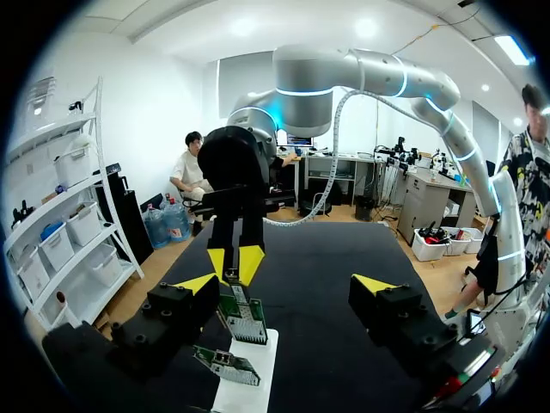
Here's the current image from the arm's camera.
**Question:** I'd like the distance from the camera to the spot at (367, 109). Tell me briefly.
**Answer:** 2.36 meters.

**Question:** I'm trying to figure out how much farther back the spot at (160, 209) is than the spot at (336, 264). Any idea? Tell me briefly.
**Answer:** 1.37 meters farther.

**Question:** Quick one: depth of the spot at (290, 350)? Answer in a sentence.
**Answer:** I'd say 0.24 meters.

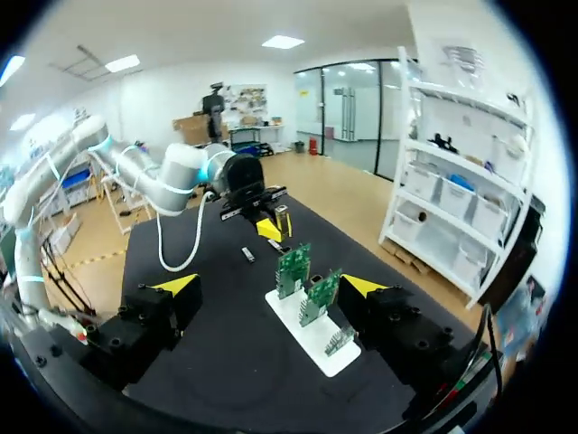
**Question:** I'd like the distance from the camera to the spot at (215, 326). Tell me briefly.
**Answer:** 0.31 meters.

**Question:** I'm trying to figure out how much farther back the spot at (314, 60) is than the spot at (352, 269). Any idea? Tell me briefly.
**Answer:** 3.01 meters farther.

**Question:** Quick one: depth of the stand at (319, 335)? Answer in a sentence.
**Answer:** I'd say 0.30 meters.

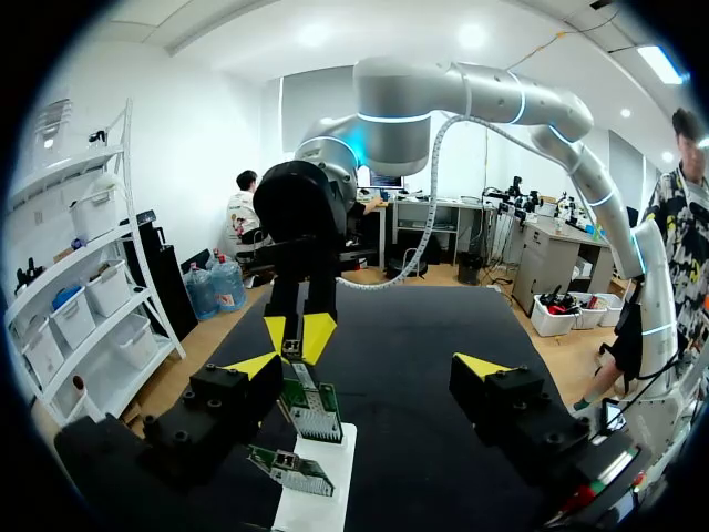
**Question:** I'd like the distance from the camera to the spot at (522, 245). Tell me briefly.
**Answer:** 1.92 meters.

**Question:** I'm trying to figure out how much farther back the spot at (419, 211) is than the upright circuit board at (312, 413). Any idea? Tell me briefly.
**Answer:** 2.50 meters farther.

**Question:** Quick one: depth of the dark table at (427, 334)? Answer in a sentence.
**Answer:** I'd say 0.47 meters.

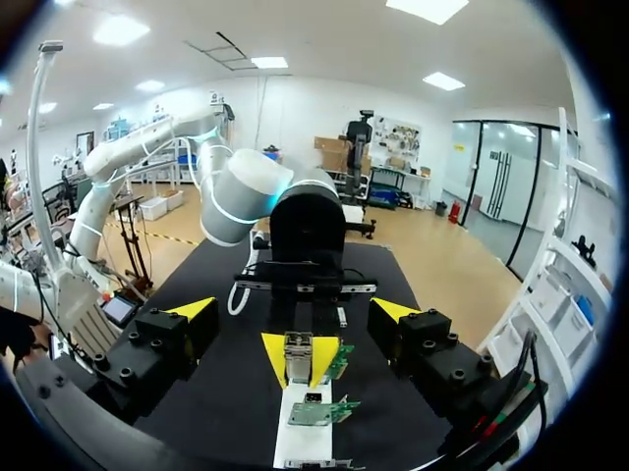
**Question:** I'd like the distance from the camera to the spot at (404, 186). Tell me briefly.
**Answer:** 4.28 meters.

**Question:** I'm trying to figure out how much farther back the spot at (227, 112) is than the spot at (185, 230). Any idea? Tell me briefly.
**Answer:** 1.30 meters farther.

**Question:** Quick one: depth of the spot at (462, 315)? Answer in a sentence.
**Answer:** I'd say 1.29 meters.

